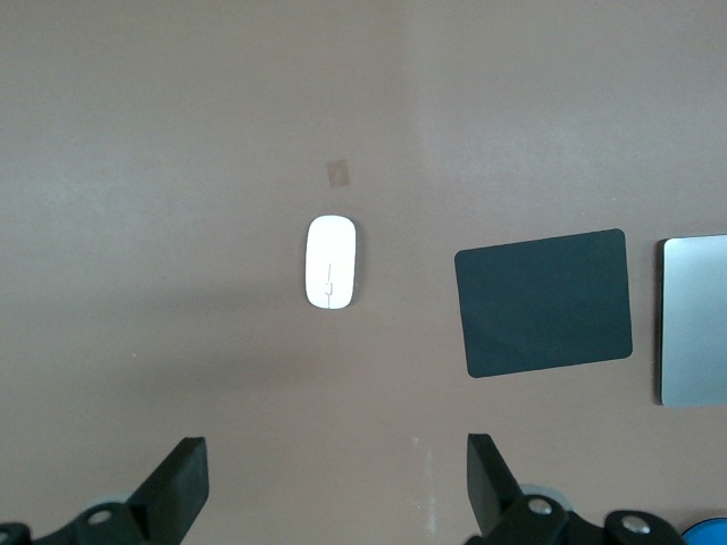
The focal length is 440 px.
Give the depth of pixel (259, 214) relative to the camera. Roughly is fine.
53 centimeters
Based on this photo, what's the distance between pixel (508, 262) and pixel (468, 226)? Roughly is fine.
7 centimeters
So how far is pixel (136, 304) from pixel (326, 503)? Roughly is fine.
36 centimeters
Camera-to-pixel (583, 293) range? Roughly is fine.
54 centimeters
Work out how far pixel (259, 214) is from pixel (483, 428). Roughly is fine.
39 centimeters
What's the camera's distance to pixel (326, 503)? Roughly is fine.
58 centimeters
